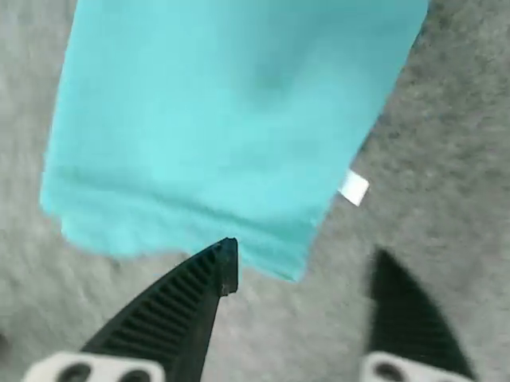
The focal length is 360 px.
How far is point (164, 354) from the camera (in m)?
0.080
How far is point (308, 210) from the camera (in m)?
0.213
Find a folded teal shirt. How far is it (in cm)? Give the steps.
Location: (232, 119)
Edge pixels: (57, 99), (362, 140)
Size in pixels = √((362 - 57)² + (140 - 99)²) = 308 px
Actual size ≈ 16.9 cm
Distance from the camera = focal length × actual size / size in pixels = 360 × 16.9 / 308 = 19.8 cm
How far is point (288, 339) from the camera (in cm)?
24.8
